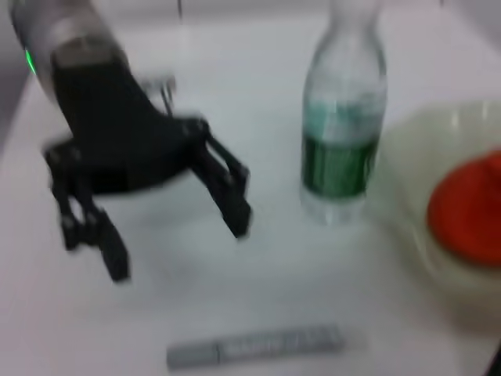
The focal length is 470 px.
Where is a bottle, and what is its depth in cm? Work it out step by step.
Pixel: (345, 88)
Edges: (303, 110), (383, 112)
Span in pixels = √((383 - 303)² + (112 - 110)²) = 80 px
True span ≈ 5.8 cm
Distance = focal length × true span / span in pixels = 470 × 5.8 / 80 = 34.1 cm
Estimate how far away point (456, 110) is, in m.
0.43
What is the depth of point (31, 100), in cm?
55.7
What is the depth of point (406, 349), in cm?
31.4
